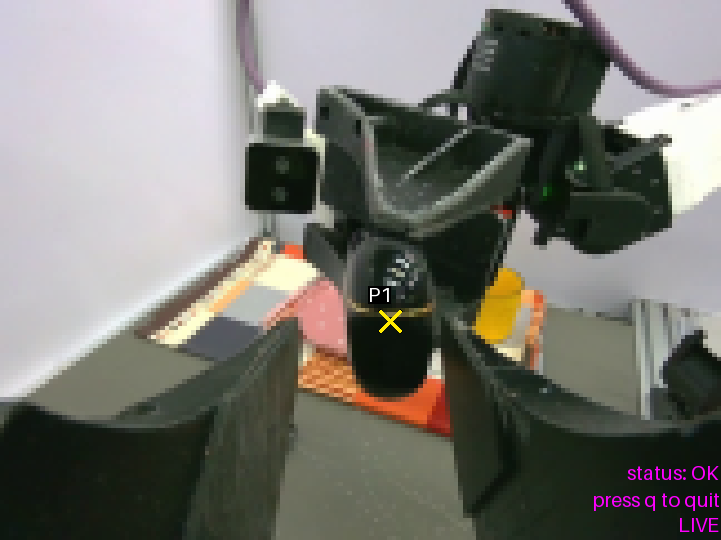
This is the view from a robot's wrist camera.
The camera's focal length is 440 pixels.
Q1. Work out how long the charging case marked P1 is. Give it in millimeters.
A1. That's around 42 mm.

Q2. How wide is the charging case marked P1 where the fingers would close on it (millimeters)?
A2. That'd be about 22 mm.

